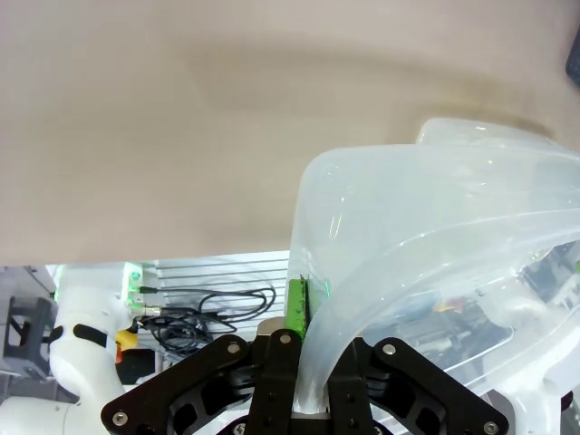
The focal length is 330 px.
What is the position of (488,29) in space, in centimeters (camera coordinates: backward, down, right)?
(-27.8, -21.9, 22.6)

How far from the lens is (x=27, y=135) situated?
25.2cm

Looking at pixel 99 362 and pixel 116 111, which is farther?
pixel 99 362

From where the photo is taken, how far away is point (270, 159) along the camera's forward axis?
0.343 metres

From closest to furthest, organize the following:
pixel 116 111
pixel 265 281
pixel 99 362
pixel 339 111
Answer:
pixel 116 111
pixel 339 111
pixel 99 362
pixel 265 281

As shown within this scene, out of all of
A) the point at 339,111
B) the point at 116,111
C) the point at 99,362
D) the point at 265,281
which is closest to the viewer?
the point at 116,111

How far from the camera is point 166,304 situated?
0.662 metres

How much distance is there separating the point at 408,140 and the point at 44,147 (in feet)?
1.327

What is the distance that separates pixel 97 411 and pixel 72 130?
353mm

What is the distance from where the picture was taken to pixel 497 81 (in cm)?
32.5

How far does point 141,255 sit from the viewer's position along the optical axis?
39.2 cm

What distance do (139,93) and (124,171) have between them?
0.288ft

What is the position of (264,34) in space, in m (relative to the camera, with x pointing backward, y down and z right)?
(-0.256, -0.164, -0.023)

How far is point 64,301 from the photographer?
17.34 inches

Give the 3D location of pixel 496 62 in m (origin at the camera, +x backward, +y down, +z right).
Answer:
(-0.307, -0.193, 0.248)

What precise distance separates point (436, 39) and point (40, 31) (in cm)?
38.7

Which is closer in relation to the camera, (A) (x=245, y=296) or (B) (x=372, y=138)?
(B) (x=372, y=138)

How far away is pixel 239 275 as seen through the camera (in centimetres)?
67.2

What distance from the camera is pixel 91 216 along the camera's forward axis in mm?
337

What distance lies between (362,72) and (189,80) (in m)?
0.165

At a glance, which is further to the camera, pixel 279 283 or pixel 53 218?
pixel 279 283

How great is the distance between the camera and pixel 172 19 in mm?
228

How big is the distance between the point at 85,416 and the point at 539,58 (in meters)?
0.770
